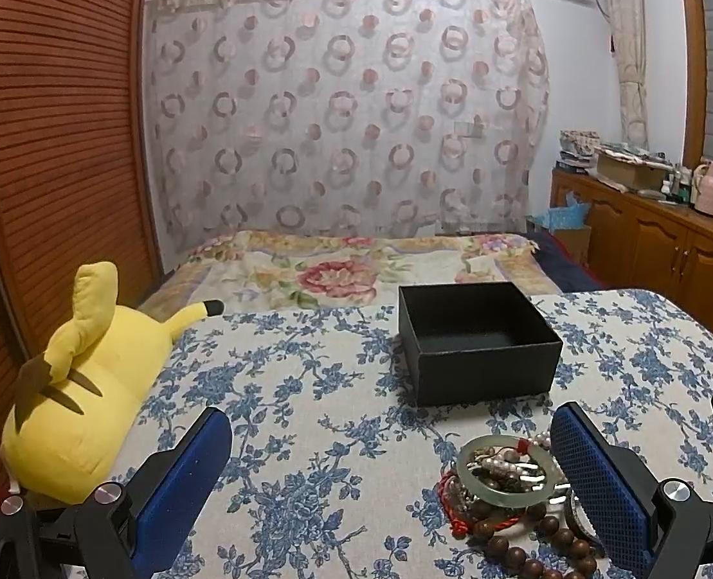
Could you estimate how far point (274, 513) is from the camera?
Close to 0.23 m.
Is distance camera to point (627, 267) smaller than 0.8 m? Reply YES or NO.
NO
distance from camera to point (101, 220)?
It's roughly 0.95 m from the lens.
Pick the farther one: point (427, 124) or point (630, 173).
Point (427, 124) is the more distant one.
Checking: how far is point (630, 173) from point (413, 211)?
I'd say 1.23 m.
